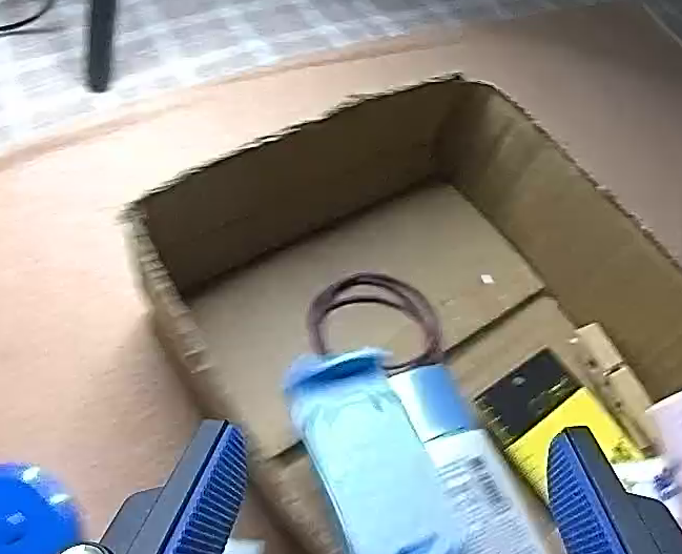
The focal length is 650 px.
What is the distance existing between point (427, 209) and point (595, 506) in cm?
22.3

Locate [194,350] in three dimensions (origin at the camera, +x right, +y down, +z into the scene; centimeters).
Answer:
(-4.3, 2.1, 18.4)

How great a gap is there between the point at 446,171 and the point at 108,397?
0.188 m

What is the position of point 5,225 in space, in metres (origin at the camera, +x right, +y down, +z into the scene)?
(-0.156, -0.023, 0.271)

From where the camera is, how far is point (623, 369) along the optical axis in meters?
0.256

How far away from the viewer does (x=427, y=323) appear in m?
0.267

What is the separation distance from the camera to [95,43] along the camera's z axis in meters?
0.317

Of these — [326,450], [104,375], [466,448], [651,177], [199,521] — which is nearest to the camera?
[199,521]

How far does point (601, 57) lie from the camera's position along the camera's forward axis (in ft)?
1.358

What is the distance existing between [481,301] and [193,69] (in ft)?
0.674

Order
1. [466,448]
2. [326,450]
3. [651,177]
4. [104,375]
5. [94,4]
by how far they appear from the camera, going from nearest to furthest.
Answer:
[326,450] < [466,448] < [104,375] < [94,4] < [651,177]

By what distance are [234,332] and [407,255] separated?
0.084 m

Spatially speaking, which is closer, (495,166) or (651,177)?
(495,166)

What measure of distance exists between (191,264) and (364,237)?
80mm

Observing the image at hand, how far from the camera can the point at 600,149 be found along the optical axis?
357 mm

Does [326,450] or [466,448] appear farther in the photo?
[466,448]

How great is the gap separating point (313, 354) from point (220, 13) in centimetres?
24.3

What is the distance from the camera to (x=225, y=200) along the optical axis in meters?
0.240

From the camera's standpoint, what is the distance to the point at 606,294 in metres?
0.263

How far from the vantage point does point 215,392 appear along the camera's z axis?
0.611 ft

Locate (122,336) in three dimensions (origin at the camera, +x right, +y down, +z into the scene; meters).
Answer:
(-0.089, 0.025, 0.253)

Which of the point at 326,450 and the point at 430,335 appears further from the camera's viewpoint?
the point at 430,335

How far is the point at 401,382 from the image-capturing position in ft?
0.740
